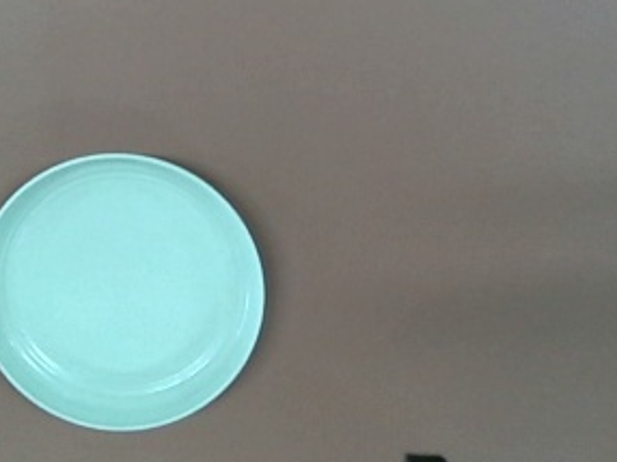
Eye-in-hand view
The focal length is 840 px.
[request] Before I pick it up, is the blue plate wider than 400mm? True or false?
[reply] False
